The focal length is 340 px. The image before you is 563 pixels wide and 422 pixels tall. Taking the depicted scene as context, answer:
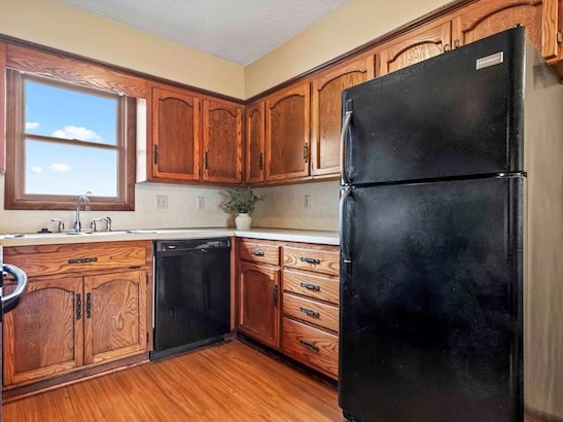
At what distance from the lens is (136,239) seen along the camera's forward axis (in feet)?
7.57

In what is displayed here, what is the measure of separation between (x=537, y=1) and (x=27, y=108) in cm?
309

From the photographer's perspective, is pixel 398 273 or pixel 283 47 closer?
pixel 398 273

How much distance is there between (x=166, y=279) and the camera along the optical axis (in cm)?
243

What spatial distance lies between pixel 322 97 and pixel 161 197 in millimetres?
1635

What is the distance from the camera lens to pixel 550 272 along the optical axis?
1444mm

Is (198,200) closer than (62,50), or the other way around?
(62,50)

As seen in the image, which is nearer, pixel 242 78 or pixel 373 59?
pixel 373 59

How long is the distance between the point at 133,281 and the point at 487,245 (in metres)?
2.08

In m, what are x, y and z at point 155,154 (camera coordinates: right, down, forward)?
(-1.01, -0.45, 2.74)

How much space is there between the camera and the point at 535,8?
1518 millimetres

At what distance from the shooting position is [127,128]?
285cm

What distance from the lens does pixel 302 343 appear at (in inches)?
87.3

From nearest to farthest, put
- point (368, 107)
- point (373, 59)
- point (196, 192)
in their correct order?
1. point (368, 107)
2. point (373, 59)
3. point (196, 192)

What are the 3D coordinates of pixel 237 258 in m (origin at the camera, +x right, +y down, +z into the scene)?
(-0.37, 0.39, 2.81)

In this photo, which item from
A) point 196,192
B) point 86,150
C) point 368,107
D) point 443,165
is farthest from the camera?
point 196,192

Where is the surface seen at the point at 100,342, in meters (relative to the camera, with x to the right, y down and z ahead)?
(-1.16, 0.84, 2.17)

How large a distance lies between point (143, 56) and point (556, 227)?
2938 millimetres

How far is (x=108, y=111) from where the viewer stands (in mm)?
2807

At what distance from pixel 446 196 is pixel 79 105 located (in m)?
2.72

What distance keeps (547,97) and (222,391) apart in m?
2.17

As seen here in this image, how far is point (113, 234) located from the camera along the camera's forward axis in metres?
2.24

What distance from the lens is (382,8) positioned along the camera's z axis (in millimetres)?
2179
